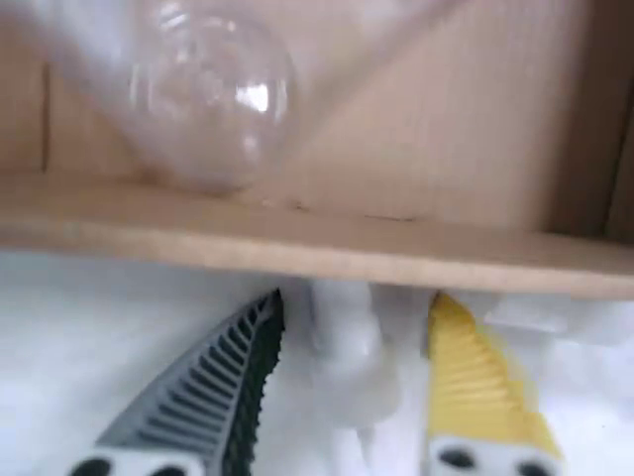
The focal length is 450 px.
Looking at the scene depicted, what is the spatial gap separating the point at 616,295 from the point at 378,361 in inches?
2.42

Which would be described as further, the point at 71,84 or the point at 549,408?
the point at 549,408

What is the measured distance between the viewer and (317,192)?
0.124 metres

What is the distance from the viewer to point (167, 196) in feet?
0.331

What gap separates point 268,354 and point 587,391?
116mm

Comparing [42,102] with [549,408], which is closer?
[42,102]

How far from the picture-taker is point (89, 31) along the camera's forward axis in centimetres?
10.4

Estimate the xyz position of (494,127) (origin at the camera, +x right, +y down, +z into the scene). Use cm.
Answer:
(5.3, -3.3, 13.4)

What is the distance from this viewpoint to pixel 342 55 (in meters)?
0.122

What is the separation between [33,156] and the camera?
0.108 metres

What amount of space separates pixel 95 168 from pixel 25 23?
1.41 inches

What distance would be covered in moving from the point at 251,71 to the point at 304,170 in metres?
0.028

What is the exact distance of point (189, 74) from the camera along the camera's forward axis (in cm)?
11.0

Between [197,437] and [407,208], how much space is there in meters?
0.083

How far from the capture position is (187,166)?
0.114 metres

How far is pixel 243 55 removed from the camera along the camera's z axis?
11.2 centimetres

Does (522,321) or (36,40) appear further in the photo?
(522,321)

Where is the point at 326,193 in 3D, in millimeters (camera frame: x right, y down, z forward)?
(2, -13, 125)

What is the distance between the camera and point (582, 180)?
5.64 inches

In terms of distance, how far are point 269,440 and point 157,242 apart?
8.9 cm

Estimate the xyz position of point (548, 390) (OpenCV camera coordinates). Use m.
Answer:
(0.077, 0.051, 0.151)
